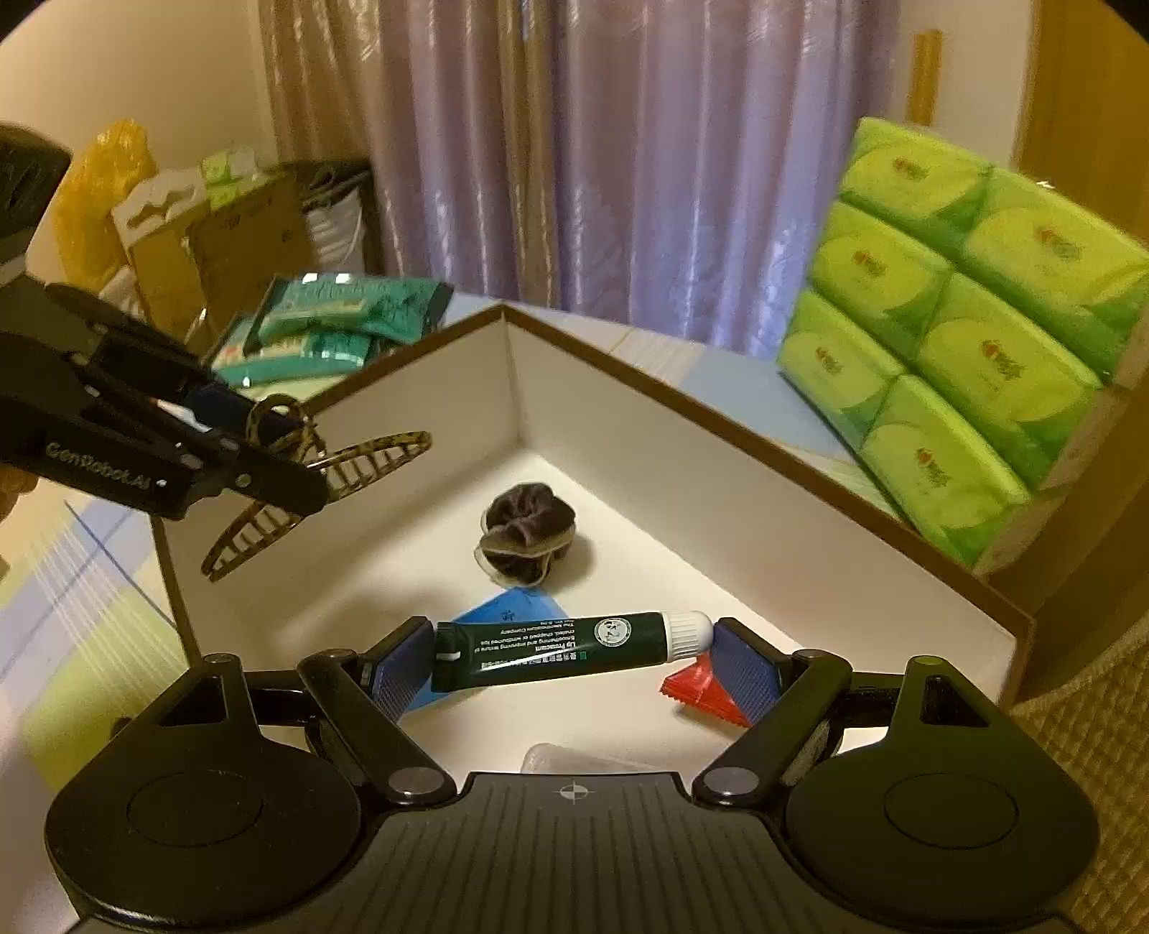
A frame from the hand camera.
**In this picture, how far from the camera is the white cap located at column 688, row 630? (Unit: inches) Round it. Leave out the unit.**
5

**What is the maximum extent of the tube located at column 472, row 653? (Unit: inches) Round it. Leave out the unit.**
3

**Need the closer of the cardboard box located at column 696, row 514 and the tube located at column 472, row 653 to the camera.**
tube

